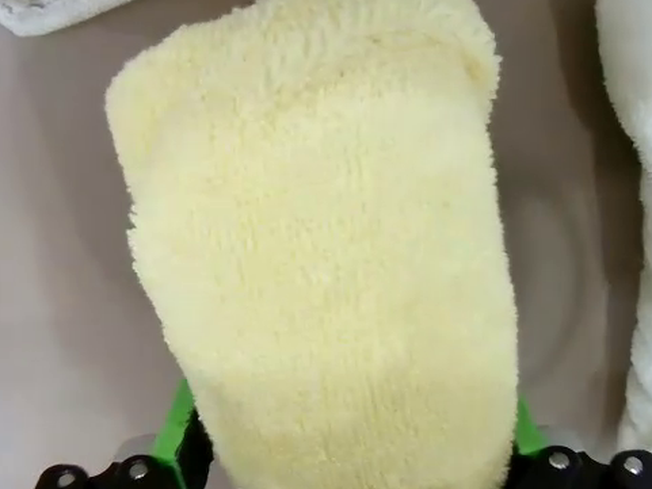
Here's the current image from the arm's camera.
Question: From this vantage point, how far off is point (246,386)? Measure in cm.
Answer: 8.9

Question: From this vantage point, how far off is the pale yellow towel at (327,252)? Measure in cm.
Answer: 8.1

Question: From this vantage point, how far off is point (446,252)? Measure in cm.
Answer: 8.2

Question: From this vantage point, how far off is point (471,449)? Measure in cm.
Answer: 9.1

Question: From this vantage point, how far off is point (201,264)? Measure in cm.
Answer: 8.3

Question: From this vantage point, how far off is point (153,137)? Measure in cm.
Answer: 8.1

